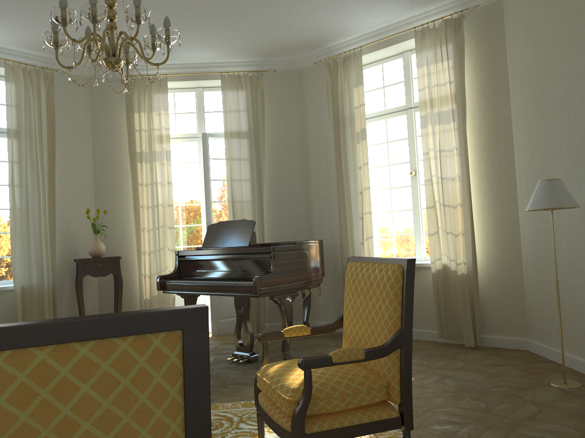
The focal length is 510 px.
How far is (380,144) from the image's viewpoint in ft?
21.0

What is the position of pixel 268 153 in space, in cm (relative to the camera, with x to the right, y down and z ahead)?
(-33, -88, 678)

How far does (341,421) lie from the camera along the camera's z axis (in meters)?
2.21

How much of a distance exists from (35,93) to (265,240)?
330 cm

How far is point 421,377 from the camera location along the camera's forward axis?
165 inches

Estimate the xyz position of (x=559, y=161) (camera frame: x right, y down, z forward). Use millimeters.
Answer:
(2248, -483, 4264)

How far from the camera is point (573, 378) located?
12.9 ft

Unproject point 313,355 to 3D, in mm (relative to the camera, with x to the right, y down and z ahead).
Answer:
(222, 1410, 5243)

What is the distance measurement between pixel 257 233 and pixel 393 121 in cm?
223

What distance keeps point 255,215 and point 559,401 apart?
4.08 m

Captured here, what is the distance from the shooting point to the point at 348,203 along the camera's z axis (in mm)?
6150

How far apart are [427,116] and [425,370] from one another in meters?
2.67

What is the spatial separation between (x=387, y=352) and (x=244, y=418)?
1.60 m

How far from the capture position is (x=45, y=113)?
19.9 ft

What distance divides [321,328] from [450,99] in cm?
339

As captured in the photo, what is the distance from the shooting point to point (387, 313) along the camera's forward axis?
2397 millimetres

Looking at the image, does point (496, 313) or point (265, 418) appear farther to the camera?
point (496, 313)

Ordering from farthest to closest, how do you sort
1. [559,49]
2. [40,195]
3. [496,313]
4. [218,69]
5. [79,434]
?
[218,69]
[40,195]
[496,313]
[559,49]
[79,434]

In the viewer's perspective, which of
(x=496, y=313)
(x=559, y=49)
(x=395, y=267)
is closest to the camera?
(x=395, y=267)

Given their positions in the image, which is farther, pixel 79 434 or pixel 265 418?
pixel 265 418

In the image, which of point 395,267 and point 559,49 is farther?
point 559,49

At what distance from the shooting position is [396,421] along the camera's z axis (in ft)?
7.48

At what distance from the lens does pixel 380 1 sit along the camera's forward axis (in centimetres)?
522
